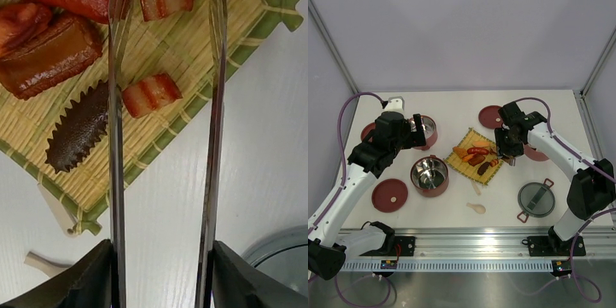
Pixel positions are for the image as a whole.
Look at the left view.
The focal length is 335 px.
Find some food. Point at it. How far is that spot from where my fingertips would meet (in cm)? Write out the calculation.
Where the fingertips would meet: at (161, 247), depth ~ 14.9 cm
Food: at (46, 54), depth ~ 21.1 cm
Ahead = object depth - fingertip depth = 21.1 - 14.9 = 6.2 cm
Right of the fingertips ~ -7.4 cm
Down from the fingertips ~ -11.4 cm
Distance = sqrt(ahead**2 + right**2 + down**2) = sqrt(6.2**2 + (-7.4)**2 + (-11.4)**2) = 14.9 cm
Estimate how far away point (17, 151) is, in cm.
26.3
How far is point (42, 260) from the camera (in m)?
0.330
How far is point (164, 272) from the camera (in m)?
0.319
